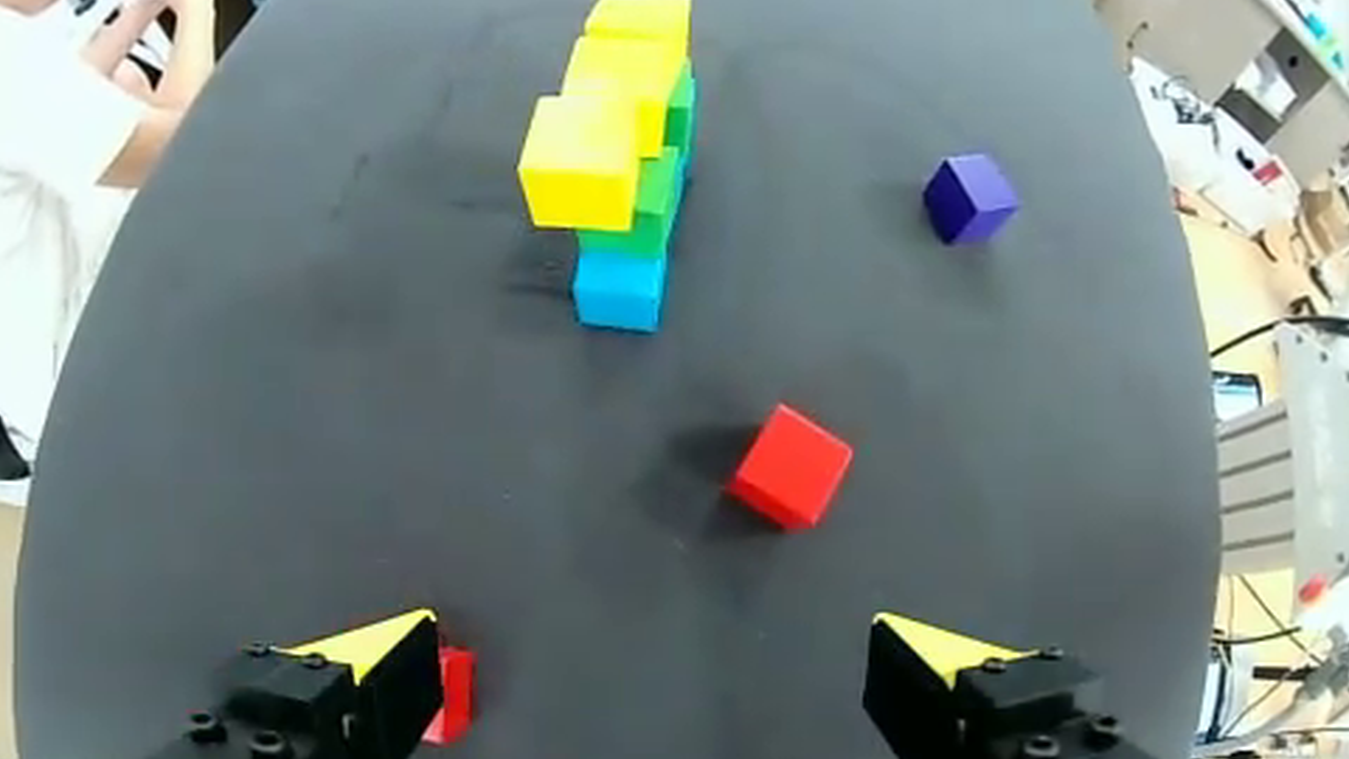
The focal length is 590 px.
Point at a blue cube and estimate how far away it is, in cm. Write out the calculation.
Location: (619, 288)
Edge pixels: (574, 289), (661, 292)
Size in pixels = sqrt((661 - 574)^2 + (292 - 289)^2) = 87 px
Actual size: about 3.1 cm
Distance from the camera = focal length * actual size / size in pixels = 590 * 3.1 / 87 = 21.0 cm
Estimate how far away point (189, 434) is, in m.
0.216
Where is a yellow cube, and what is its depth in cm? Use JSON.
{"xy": [577, 161], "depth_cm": 15.0}
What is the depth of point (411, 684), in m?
0.089
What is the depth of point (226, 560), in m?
0.201
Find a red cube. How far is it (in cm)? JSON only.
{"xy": [796, 465], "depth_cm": 19.0}
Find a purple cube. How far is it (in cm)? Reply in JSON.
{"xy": [970, 198], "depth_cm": 22.2}
